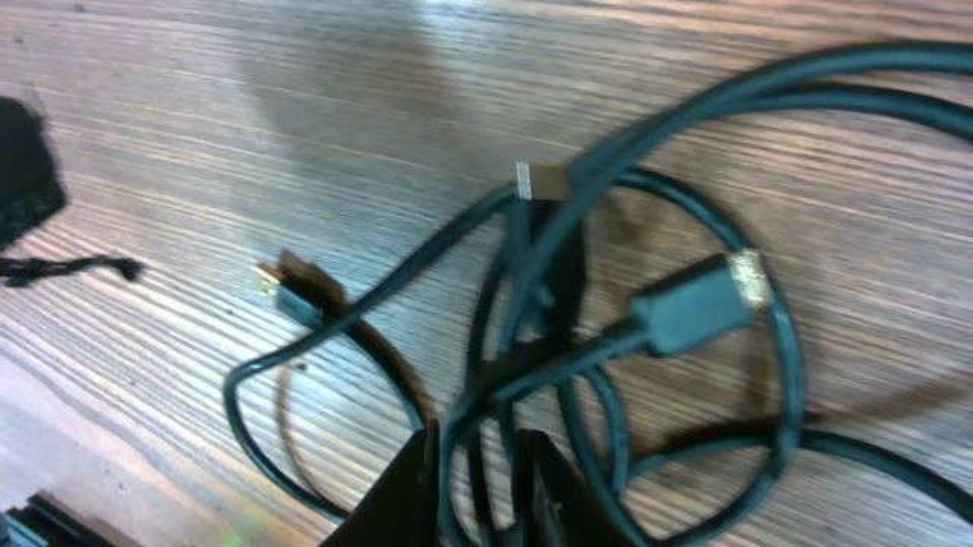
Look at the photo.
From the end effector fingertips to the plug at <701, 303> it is 53 mm.
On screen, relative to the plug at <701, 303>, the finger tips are lower.
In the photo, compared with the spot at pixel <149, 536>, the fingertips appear higher.
